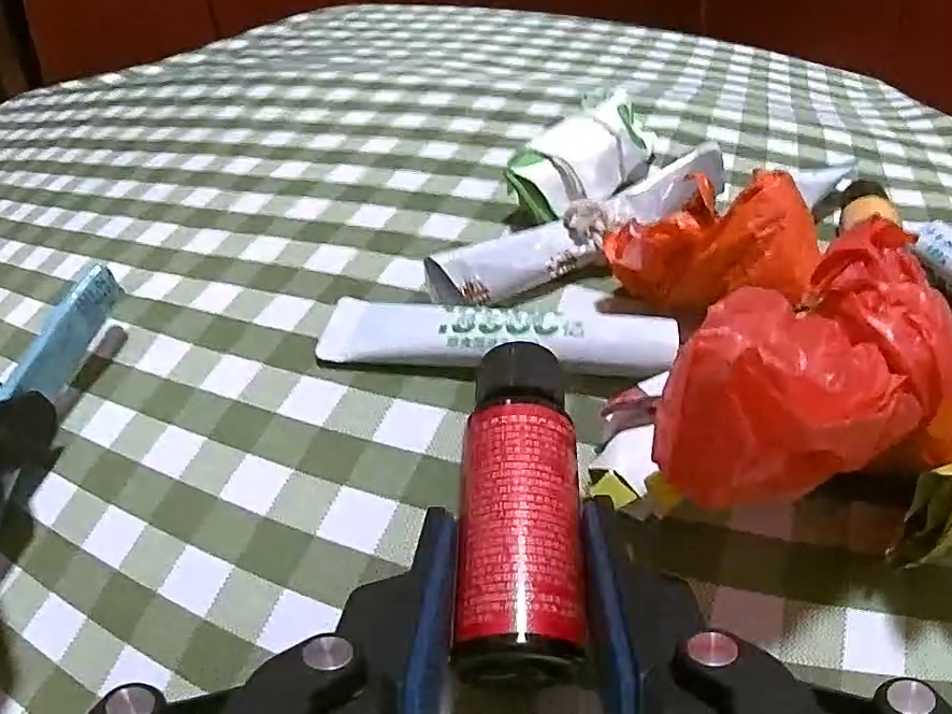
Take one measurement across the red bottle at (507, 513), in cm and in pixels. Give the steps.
Real size ≈ 2.2 cm
Edges: (459, 513), (579, 513)
Size in the image = 579 - 459 = 120 px
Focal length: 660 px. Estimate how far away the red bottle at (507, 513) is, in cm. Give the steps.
Distance = focal length · real size / size in the image = 660 · 2.2 / 120 = 12.1 cm
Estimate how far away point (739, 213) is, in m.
0.16
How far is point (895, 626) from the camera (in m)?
0.11
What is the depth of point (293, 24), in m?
0.52
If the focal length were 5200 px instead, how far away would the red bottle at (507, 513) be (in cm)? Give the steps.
Distance = focal length · real size / size in the image = 5200 · 2.2 / 120 = 95.3 cm
